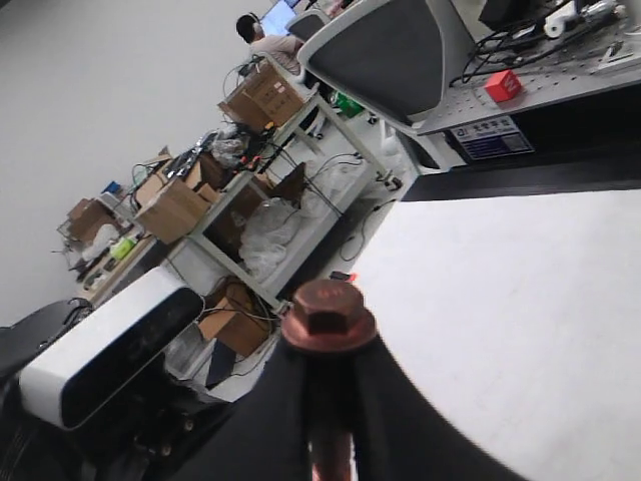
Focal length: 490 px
Query: Which is narrower when measured in real life, the box near [172, 214] or the copper bolt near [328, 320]?
Result: the copper bolt
Query: Going by the picture alone, is the box near [172, 214] up or down from the copper bolt? One word.
Result: up
Query: Would a robot that picked up the box near [172, 214] and carried it to the copper bolt need to move it farther from the camera or closer to the camera?
Result: closer
Query: is the copper bolt left or right of the box near [172, 214] in this picture?
Result: right
